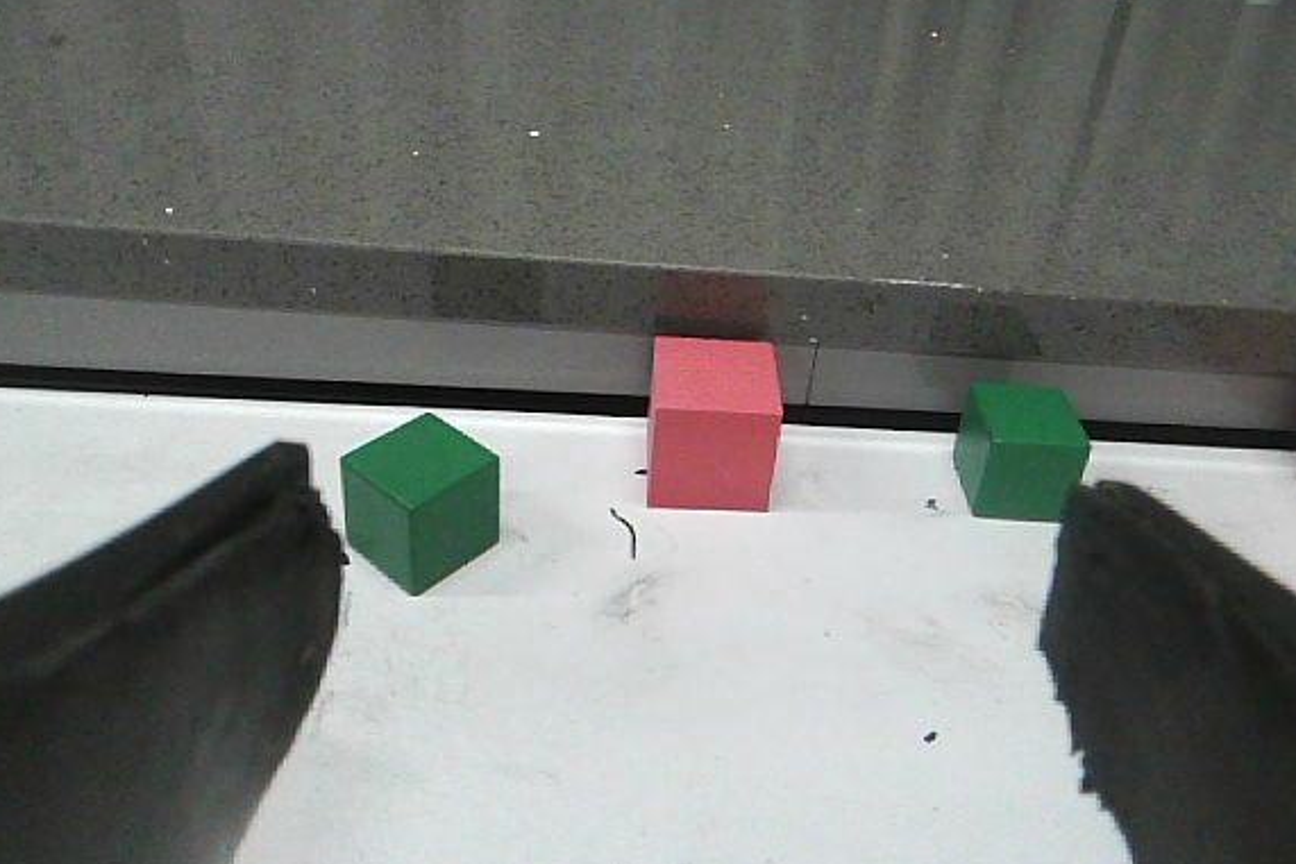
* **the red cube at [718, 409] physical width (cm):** 6.0
